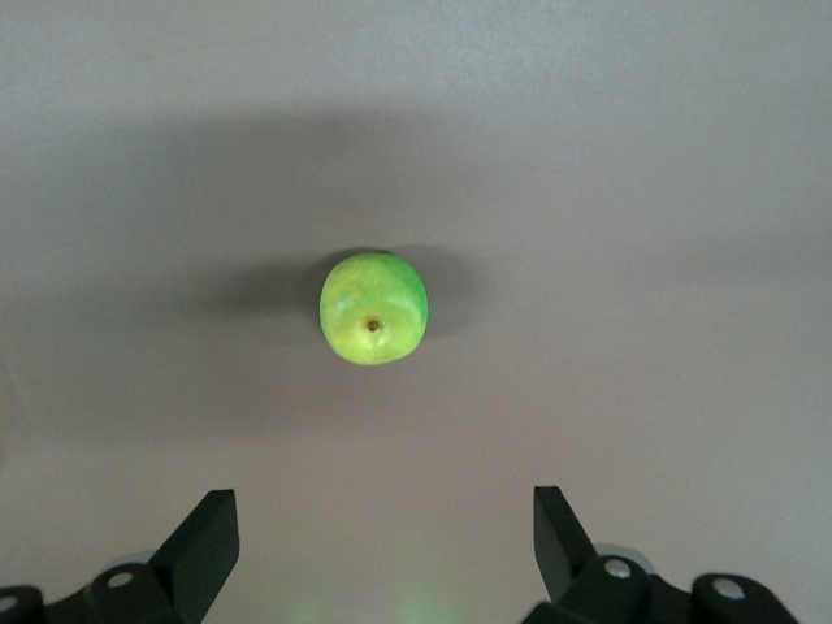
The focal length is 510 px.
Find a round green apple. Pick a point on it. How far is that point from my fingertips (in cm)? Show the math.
Where the fingertips would meet: pixel (385, 497), depth ~ 16.4 cm
Round green apple: pixel (375, 307), depth ~ 34.5 cm
Forward = object depth - fingertip depth = 34.5 - 16.4 = 18.1 cm
Right of the fingertips ~ -1.9 cm
Down from the fingertips ~ -6.4 cm
Total distance = sqrt(forward**2 + right**2 + down**2) = sqrt(18.1**2 + (-1.9)**2 + (-6.4)**2) = 19.3 cm
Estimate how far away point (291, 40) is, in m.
0.333
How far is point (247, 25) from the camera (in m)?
0.329
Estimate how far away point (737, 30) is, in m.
0.337
